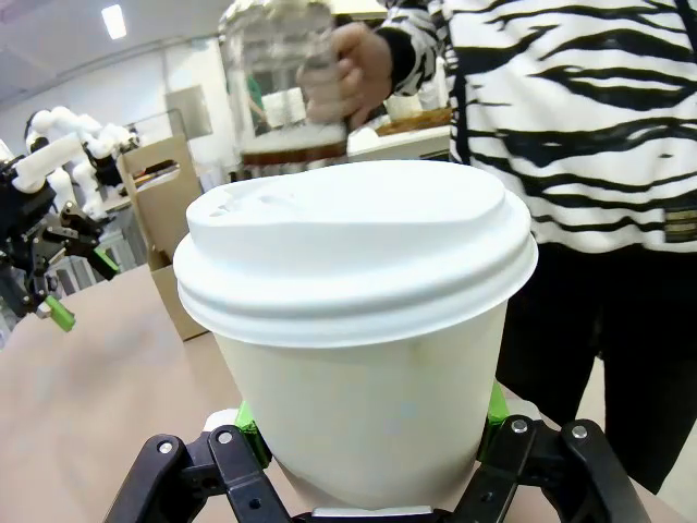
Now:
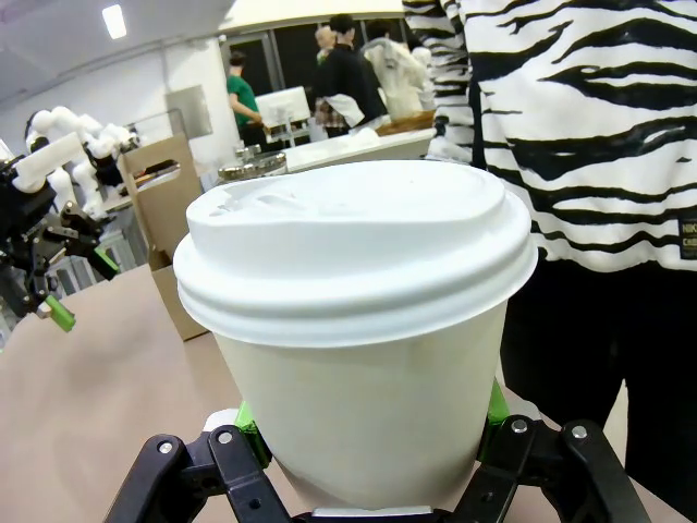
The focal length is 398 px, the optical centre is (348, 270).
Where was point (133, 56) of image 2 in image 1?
[133, 56]
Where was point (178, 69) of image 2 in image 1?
[177, 69]
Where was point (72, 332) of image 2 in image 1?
[72, 332]
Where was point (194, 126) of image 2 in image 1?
[194, 127]
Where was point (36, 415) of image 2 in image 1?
[36, 415]
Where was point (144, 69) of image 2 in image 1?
[144, 69]
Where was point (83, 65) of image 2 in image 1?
[83, 66]
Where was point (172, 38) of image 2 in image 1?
[172, 38]
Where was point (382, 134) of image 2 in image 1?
[382, 134]
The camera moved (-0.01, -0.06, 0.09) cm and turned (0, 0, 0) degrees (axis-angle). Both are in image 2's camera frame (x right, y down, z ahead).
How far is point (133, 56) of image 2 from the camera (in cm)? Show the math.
Match in image 1: (133, 56)
Lens distortion: too large to triangulate
Depth ≈ 481.9 cm
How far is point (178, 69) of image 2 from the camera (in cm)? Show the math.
Match in image 1: (177, 69)
Lens distortion: too large to triangulate
Depth ≈ 524.0 cm
